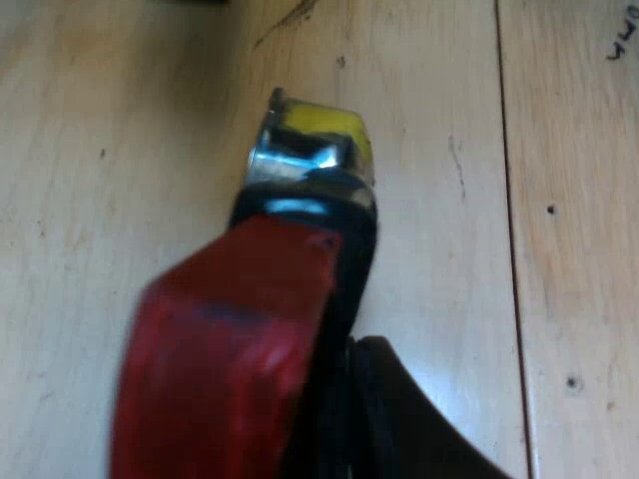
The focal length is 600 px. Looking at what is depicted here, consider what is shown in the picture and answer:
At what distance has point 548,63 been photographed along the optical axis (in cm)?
27.5

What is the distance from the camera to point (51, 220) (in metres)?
0.256

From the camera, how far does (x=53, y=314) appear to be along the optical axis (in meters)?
0.240

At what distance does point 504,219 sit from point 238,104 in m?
0.128

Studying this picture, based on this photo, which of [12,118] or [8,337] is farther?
[12,118]

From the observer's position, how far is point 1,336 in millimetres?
237

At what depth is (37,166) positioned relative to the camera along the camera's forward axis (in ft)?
0.877

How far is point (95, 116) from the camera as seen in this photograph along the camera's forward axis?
27.6 centimetres

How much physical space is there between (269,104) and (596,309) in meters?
0.161

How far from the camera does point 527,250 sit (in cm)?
24.0

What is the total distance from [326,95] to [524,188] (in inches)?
3.77

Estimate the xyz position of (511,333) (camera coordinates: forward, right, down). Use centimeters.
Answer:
(22.7, 6.9, 3.0)

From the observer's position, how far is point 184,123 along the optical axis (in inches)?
10.71

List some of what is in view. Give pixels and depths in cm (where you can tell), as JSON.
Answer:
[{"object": "holder", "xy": [310, 150]}, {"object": "pale wooden table", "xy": [120, 120], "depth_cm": 27.5}, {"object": "dark handle", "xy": [354, 249]}]

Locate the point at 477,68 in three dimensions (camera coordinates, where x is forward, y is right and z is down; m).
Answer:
(0.276, 0.068, -0.084)

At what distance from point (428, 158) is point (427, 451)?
0.195 metres

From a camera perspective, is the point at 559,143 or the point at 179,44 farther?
the point at 179,44

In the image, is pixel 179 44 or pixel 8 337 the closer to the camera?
pixel 8 337
